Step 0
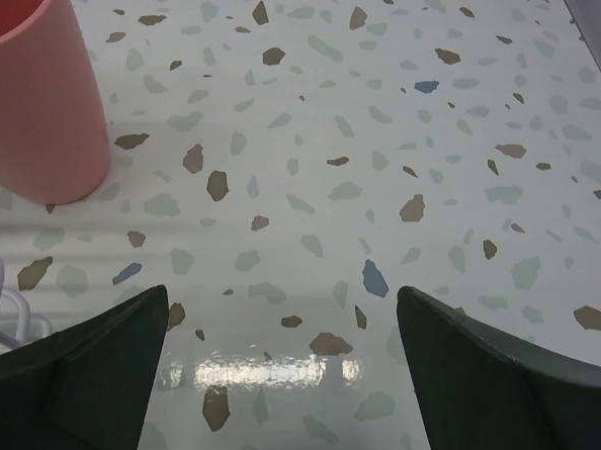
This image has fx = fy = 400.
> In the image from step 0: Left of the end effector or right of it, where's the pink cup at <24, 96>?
Left
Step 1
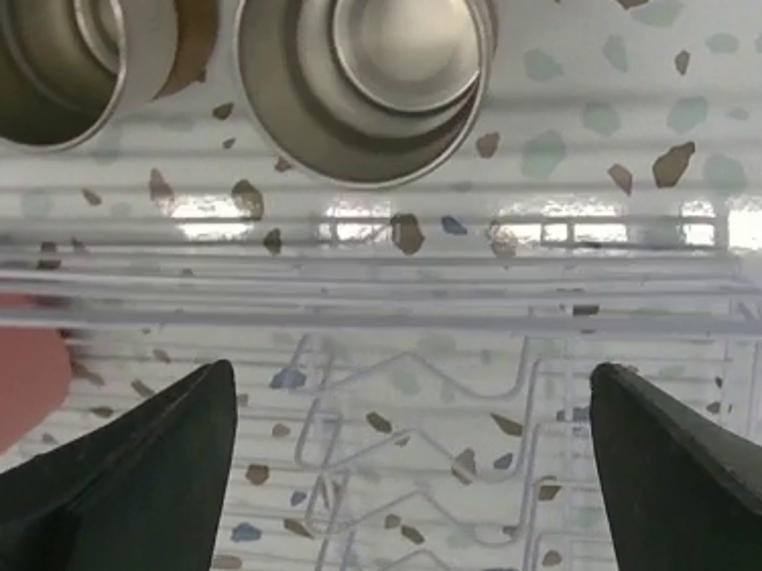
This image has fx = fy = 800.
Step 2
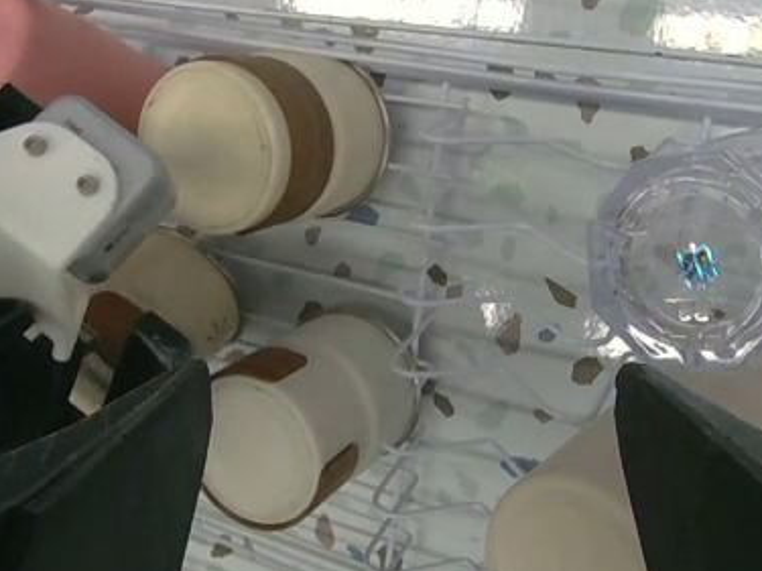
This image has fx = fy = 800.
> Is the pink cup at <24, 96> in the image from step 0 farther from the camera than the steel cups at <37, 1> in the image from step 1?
No
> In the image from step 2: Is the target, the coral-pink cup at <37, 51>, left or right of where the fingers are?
Left
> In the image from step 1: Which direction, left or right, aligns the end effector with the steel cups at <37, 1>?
Left
